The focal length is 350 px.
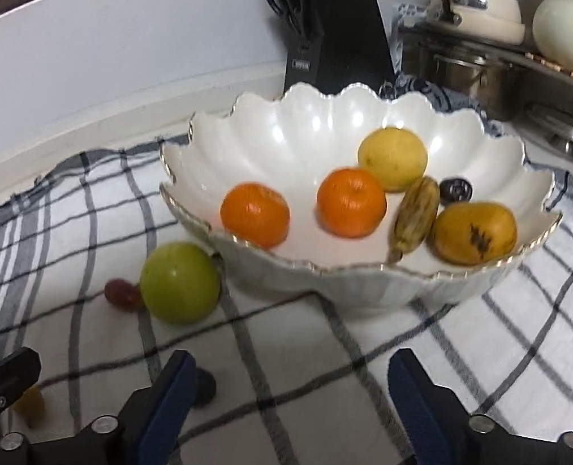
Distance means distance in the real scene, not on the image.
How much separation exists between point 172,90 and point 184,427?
458mm

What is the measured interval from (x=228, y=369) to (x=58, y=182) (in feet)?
1.13

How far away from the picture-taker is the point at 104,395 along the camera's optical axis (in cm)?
16.0

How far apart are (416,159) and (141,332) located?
0.24m

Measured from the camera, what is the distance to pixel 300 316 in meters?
0.20

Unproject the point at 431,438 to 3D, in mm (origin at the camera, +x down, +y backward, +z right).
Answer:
(48, -66, 34)

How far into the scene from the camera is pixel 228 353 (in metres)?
0.18

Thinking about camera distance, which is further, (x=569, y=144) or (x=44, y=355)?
(x=569, y=144)

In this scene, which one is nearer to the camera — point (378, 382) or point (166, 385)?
point (166, 385)

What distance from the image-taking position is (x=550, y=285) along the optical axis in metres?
0.20

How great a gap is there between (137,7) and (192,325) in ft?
1.43

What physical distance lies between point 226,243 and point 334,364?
0.09 meters

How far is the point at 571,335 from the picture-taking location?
0.553ft

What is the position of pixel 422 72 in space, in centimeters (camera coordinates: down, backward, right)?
(-27.4, -51.4, 22.5)

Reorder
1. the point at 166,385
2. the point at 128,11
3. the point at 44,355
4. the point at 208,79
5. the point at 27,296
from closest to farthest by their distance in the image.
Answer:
the point at 166,385 → the point at 44,355 → the point at 27,296 → the point at 128,11 → the point at 208,79

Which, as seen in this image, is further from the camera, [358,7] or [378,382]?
[358,7]

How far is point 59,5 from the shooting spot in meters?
0.32

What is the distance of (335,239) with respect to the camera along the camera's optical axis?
9.54 inches

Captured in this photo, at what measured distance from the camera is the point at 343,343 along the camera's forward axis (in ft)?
0.60

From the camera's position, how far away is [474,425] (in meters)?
0.06

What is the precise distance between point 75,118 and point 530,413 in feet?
1.90

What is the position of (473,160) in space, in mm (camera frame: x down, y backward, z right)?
(-69, -284, 170)

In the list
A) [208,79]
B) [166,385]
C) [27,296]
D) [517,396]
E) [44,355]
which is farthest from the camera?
[208,79]
